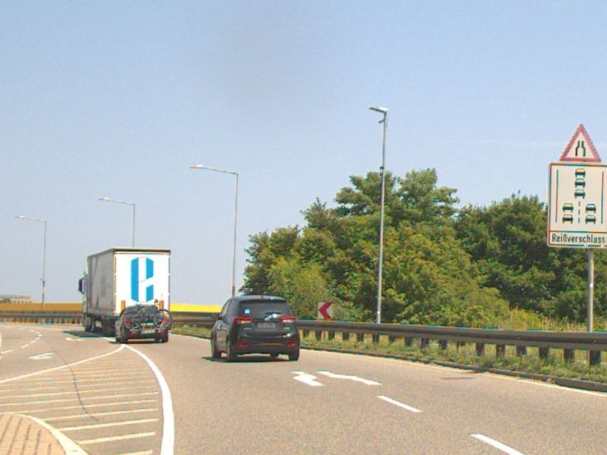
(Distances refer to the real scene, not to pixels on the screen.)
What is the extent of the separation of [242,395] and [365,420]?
4520 millimetres

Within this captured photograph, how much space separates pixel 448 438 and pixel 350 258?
51914mm

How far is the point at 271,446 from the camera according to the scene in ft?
41.9

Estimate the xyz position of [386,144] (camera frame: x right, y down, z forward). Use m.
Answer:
(3.07, -2.93, 46.67)

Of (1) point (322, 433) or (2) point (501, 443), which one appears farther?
(1) point (322, 433)

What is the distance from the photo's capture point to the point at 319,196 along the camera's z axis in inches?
2708

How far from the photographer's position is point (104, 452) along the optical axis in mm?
12672

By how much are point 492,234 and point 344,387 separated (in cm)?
4743

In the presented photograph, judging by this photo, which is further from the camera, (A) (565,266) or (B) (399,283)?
(A) (565,266)

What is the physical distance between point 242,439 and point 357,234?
53.8 metres

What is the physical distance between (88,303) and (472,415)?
195 ft

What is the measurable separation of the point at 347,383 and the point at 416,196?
5045 cm

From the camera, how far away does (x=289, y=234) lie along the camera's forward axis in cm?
6859

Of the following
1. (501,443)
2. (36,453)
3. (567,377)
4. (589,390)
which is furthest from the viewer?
(567,377)

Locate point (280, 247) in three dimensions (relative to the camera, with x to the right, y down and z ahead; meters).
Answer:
(-1.18, 1.02, 68.81)

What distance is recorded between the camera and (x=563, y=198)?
81.1 feet

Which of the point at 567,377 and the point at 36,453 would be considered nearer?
the point at 36,453

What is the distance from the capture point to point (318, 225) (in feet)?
227

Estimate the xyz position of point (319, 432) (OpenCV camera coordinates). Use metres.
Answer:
(0.17, 2.17, 13.95)

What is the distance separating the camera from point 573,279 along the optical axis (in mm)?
65508

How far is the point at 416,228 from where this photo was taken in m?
67.8

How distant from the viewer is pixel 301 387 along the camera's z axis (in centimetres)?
2107

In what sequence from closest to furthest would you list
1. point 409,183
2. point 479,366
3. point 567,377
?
point 567,377
point 479,366
point 409,183
